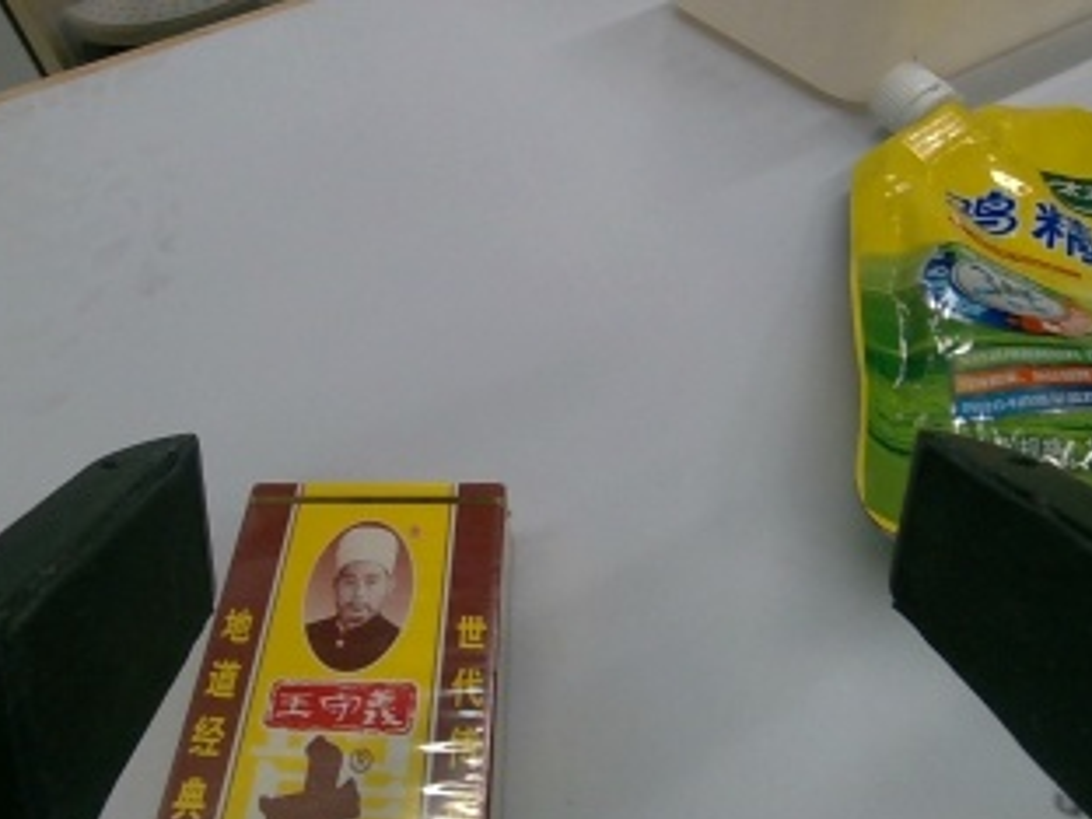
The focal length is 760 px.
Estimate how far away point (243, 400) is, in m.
0.224
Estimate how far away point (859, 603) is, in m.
0.166
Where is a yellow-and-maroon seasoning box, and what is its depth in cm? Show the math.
Pixel: (337, 733)
Endpoints: (204, 661), (498, 661)
Size in pixels = 498 - 204 = 294 px
Real size ~ 5.8 cm
Distance = focal length * real size / size in pixels = 760 * 5.8 / 294 = 15.0 cm
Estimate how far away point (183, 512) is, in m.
0.090
